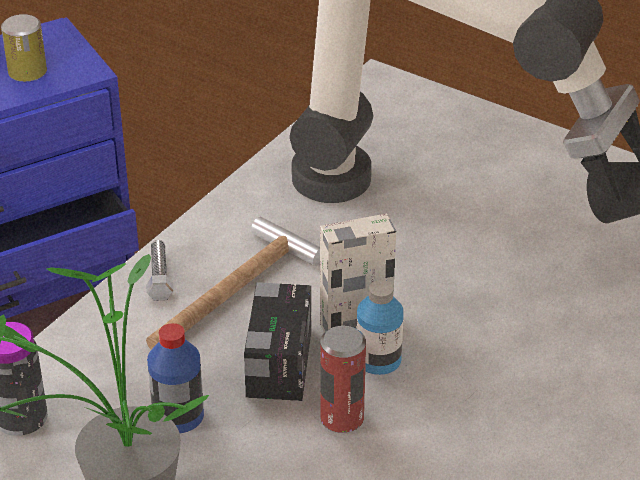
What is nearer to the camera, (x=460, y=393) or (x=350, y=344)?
(x=350, y=344)

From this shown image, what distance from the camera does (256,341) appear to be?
1845 millimetres

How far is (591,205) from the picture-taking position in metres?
2.008

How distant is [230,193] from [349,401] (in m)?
0.508

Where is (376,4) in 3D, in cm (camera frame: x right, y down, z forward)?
(16.1, -67.1, 433.2)

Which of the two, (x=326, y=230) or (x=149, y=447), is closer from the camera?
(x=149, y=447)

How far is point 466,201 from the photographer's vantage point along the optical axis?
7.171ft

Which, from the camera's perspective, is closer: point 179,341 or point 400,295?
point 179,341

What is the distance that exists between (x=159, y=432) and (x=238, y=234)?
49.5 centimetres

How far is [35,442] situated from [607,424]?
69.0 centimetres

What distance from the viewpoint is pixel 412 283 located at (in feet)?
6.712

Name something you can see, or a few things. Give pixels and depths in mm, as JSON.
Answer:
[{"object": "hammer", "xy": [246, 272], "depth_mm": 2027}, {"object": "bolt", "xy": [159, 277], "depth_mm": 2007}]

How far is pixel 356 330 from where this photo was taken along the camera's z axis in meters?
1.776

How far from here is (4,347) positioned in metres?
1.750

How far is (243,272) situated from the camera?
2.026 metres

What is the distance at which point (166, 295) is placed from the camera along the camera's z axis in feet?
6.599

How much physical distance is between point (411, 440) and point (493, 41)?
2.511 metres

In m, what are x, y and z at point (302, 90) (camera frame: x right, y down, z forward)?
(-0.046, -0.392, 3.990)
